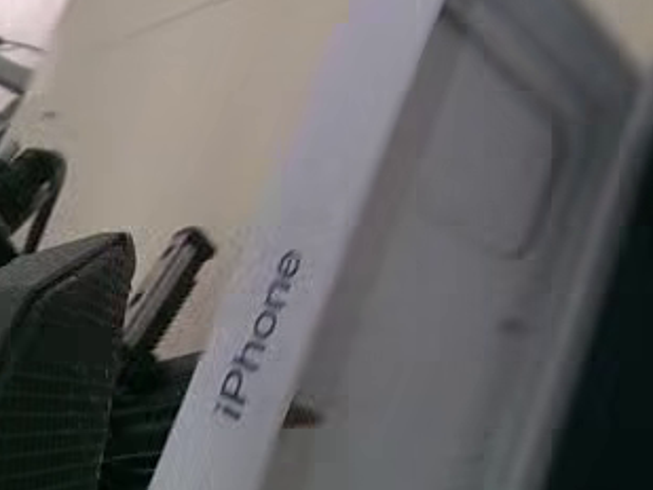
> Depth check: is the point at (269,393) in front of the point at (499,7) from the camera's point of view?
Yes.
> camera to the point at (497,47) longer than camera to the point at (290,322)?
Yes.
> How far is the point at (630,165) to the point at (269,393) in cm? No need to be exact. Just the number.
11
